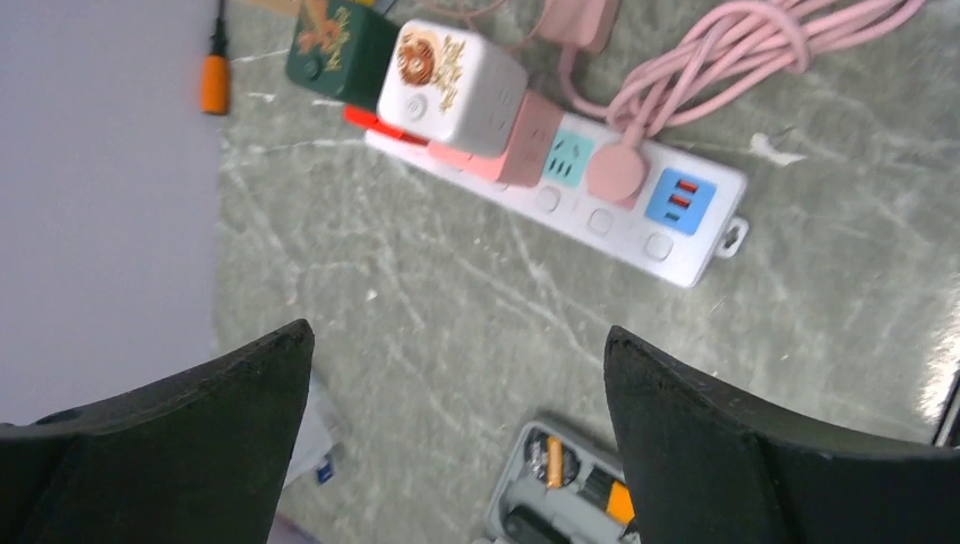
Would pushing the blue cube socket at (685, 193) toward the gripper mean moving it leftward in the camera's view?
Yes

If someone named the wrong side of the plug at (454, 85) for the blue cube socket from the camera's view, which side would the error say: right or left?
Left

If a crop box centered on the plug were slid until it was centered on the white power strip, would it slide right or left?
Right

